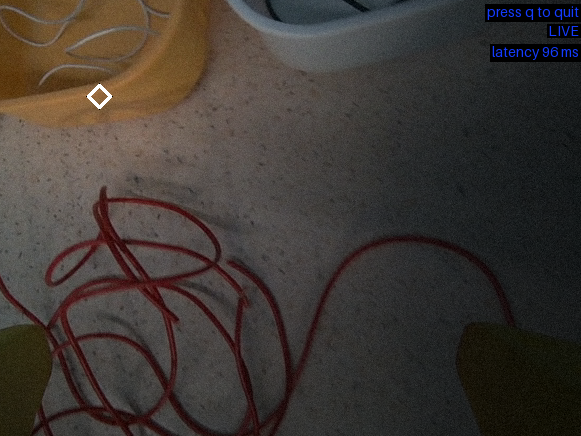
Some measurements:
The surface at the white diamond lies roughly 162 mm from the fingertips.
